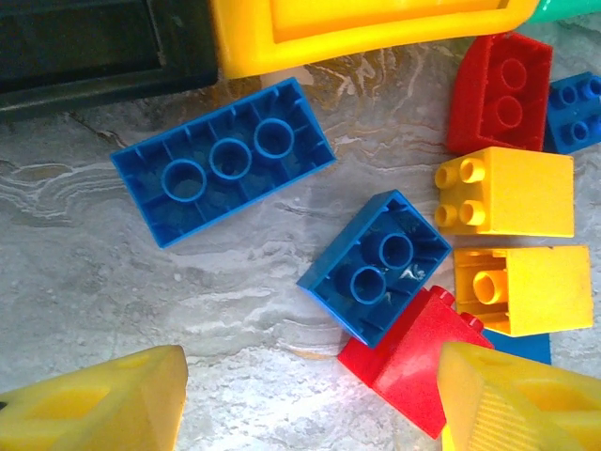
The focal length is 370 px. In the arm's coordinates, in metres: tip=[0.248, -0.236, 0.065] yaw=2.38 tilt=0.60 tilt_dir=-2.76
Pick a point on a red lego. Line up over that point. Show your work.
Red lego: pixel (399, 370)
Where the gripper would land: (275, 329)
Offset right in the picture: about 0.036 m
Offset up in the picture: about -0.010 m
Picture right, in the arm's axes = (cos(yaw), sin(yaw)) = (cos(2.38), sin(2.38)) = (-0.724, 0.690)
Picture up, in the arm's axes = (-sin(yaw), cos(yaw)) = (-0.690, -0.724)
Move = offset right * picture right + offset up * picture up = 0.036 * (-0.724, 0.690) + (-0.010) * (-0.690, -0.724) = (-0.019, 0.032) m
Goal = tip + move = (0.248, -0.236) + (-0.019, 0.032) = (0.229, -0.204) m
Distance to move = sqrt((-0.019)^2 + 0.032^2) = 0.037 m
Lined up already (within 0.02 m)? 0.037 >= 0.02, so no
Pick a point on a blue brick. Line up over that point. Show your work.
Blue brick: pixel (194, 174)
Where the gripper would land: (275, 329)
Offset right in the picture: about -0.029 m
Offset up in the picture: about 0.054 m
Picture right, in the arm's axes = (cos(yaw), sin(yaw)) = (cos(2.38), sin(2.38)) = (-0.724, 0.690)
Picture up, in the arm's axes = (-sin(yaw), cos(yaw)) = (-0.690, -0.724)
Move = offset right * picture right + offset up * picture up = -0.029 * (-0.724, 0.690) + 0.054 * (-0.690, -0.724) = (-0.016, -0.059) m
Goal = tip + move = (0.248, -0.236) + (-0.016, -0.059) = (0.232, -0.295) m
Distance to move = sqrt((-0.016)^2 + (-0.059)^2) = 0.061 m
Lined up already (within 0.02 m)? 0.061 >= 0.02, so no
